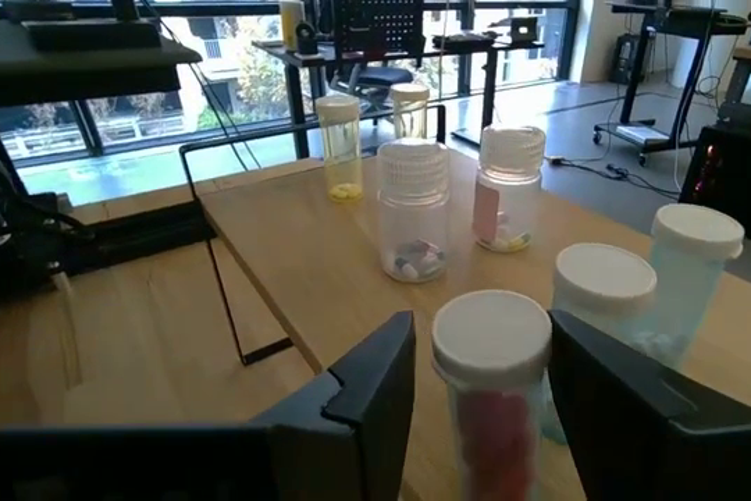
To grasp the white cap seen at (x=493, y=327), what opening width is needed?
2.4cm
What's the end-to-end length of the medicine bottle seen at (x=511, y=157)?
6.5cm
Could you work out the distance between the medicine bottle seen at (x=511, y=157) and the white cap seen at (x=493, y=327)?
13.9cm
What's the grasp width for the medicine bottle seen at (x=511, y=157)?
3.2cm
